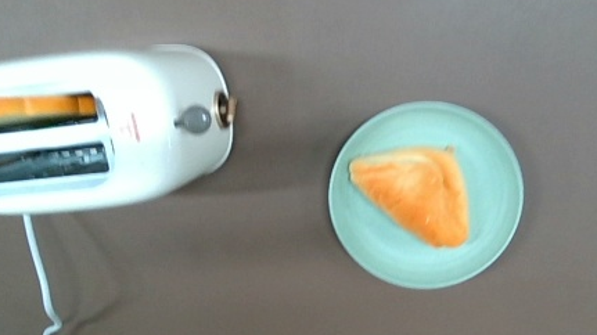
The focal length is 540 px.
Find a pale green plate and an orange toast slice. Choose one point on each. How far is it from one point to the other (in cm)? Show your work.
Pale green plate: pixel (378, 244), depth ~ 59.1 cm
Orange toast slice: pixel (414, 182), depth ~ 53.4 cm
Offset across the image ~ 7.5 cm
Depth offset = 59.1 - 53.4 = 5.7 cm
Straight-line distance = sqrt(offset across the image**2 + depth offset**2) = sqrt(7.5**2 + 5.7**2) = 9.4 cm
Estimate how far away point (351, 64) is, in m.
0.551
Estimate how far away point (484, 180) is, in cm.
56.0
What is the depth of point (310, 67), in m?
0.557
